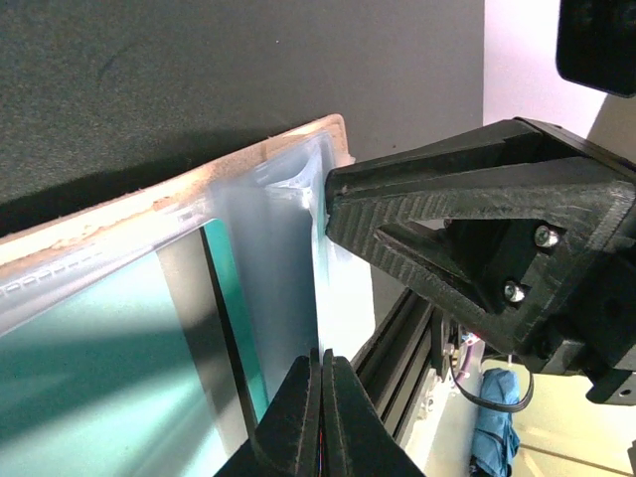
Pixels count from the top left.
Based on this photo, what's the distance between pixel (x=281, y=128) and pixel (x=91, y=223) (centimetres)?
7.0 centimetres
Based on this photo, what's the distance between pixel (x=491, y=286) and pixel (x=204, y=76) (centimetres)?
11.1 centimetres
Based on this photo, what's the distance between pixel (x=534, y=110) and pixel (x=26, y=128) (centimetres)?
64.9 centimetres
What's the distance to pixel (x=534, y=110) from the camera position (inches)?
22.4 inches
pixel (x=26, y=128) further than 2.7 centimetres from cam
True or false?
true
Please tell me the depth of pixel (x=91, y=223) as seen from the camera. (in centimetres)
7.1 centimetres
